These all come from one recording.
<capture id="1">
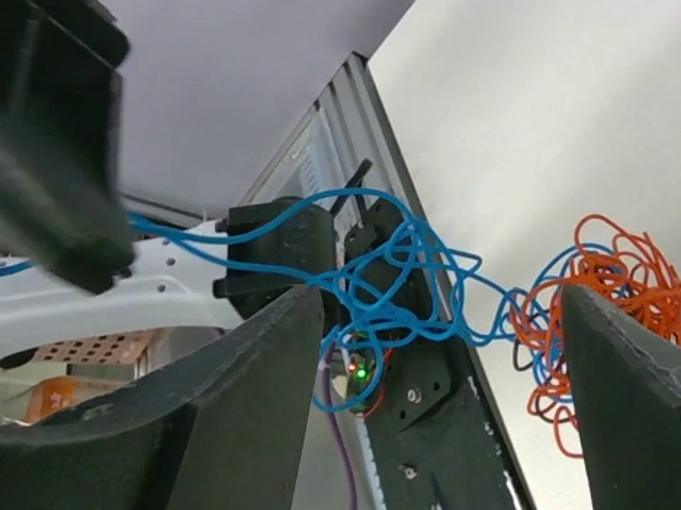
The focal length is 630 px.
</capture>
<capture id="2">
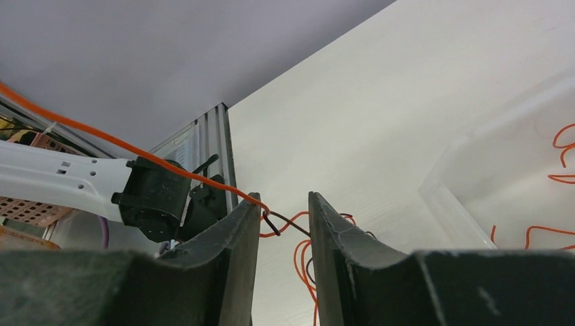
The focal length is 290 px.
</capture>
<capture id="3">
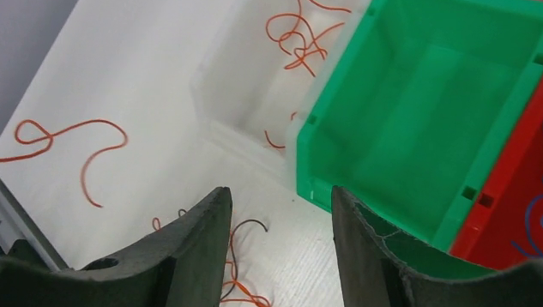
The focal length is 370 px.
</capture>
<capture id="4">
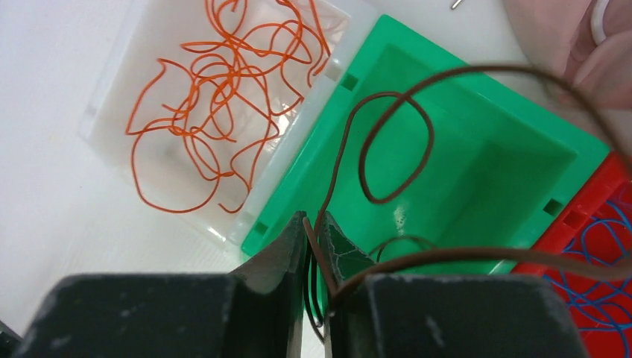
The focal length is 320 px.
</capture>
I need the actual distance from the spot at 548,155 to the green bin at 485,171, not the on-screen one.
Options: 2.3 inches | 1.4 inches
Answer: 2.3 inches
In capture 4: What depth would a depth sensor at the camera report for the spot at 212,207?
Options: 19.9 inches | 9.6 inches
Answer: 9.6 inches
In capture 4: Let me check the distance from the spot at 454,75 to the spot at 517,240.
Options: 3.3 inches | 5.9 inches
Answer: 3.3 inches
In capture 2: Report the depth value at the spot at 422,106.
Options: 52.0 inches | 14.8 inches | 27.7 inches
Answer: 14.8 inches
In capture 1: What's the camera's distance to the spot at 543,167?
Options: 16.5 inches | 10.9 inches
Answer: 16.5 inches
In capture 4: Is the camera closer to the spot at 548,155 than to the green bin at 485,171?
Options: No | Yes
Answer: Yes
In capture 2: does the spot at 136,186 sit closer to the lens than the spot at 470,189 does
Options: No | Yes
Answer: No
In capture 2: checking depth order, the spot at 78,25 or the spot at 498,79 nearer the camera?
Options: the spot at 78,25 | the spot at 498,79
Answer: the spot at 498,79
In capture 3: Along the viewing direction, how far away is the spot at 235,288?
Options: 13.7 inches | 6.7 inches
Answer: 13.7 inches
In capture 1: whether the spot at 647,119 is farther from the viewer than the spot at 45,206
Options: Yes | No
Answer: Yes
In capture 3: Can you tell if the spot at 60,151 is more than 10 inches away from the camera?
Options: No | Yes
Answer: Yes
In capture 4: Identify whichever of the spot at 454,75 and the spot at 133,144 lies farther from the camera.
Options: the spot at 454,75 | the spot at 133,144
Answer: the spot at 133,144
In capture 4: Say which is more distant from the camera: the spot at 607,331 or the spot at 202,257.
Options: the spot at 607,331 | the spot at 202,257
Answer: the spot at 202,257
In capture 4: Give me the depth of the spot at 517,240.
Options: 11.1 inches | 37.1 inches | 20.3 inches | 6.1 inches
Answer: 6.1 inches
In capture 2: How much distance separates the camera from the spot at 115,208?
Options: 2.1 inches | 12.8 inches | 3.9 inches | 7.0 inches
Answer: 12.8 inches
